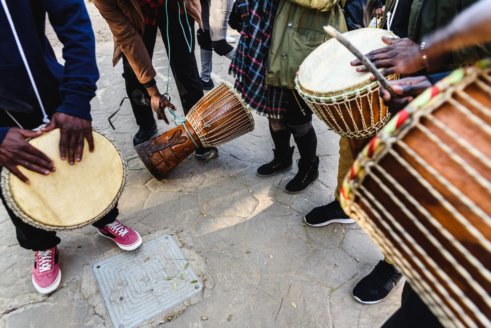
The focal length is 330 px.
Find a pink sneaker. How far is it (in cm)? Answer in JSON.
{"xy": [46, 270], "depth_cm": 135.3}
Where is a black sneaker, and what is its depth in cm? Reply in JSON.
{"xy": [327, 215], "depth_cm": 161.9}
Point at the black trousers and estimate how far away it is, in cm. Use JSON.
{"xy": [176, 66], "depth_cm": 185.4}
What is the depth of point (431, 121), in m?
0.70
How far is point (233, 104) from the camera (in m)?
1.74
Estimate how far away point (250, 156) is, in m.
2.13
